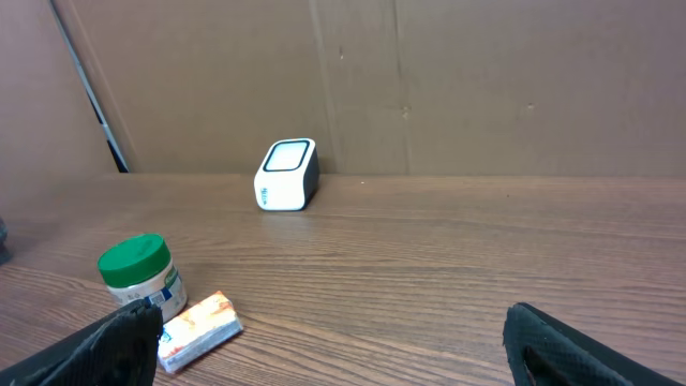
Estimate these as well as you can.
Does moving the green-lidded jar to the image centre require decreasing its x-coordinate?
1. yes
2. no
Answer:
2
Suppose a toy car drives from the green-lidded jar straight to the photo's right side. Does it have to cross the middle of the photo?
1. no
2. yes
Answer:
2
